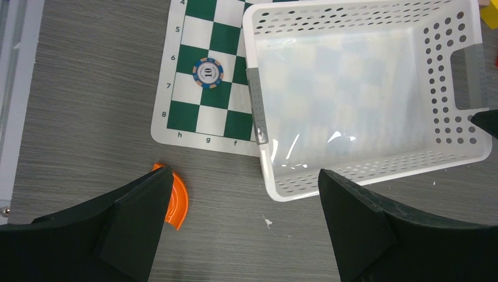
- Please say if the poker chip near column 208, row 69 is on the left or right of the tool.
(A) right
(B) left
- (B)
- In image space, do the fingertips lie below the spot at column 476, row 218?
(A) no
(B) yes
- (A)
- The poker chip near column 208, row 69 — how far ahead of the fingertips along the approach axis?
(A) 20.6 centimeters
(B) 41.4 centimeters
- (A)
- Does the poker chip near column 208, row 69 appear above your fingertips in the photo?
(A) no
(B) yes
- (B)
